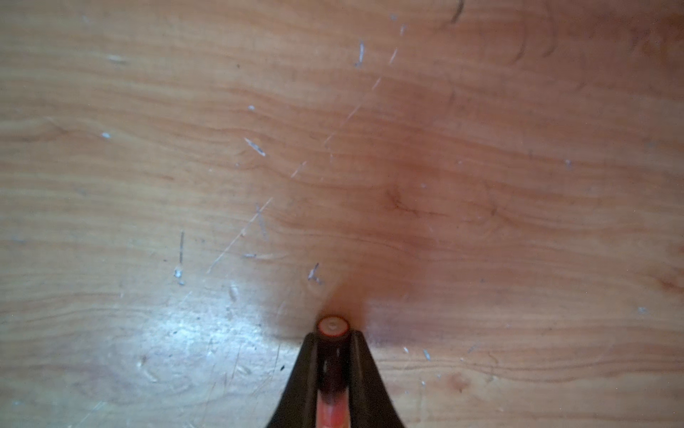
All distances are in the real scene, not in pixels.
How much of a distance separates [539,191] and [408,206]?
52mm

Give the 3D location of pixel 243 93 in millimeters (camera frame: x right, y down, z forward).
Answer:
(-31, -37, 83)

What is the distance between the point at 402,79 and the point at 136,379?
152mm

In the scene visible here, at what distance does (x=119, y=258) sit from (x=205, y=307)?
0.117 ft

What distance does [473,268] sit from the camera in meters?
0.097

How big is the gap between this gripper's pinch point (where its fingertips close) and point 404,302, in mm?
32

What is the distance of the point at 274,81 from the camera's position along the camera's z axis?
8.2 centimetres

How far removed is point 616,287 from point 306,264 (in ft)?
0.429

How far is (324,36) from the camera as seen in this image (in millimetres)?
81

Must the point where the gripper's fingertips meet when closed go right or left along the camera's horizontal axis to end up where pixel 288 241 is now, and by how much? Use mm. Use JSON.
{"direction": "left", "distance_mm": 19}

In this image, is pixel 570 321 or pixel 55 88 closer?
pixel 55 88

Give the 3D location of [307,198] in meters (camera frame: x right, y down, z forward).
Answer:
(-0.010, -0.003, 0.089)

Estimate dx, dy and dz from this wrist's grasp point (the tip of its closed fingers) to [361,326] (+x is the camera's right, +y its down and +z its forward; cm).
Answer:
(1.1, -0.5, 0.4)

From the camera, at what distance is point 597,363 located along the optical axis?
10.7cm

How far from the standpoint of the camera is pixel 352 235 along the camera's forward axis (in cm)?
9.2

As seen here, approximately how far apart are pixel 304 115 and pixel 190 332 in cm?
9.1

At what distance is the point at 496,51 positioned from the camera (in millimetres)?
84

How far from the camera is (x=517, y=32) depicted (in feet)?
0.273

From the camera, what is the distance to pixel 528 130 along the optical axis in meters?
0.089

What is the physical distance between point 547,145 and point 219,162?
0.122m

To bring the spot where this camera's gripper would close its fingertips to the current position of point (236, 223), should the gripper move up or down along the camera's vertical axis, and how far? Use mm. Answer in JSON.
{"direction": "up", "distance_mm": 46}

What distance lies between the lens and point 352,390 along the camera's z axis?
0.073 m

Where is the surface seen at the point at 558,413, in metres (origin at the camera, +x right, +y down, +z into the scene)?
(0.104, 0.088, 0.111)

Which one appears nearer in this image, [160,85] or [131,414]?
[160,85]
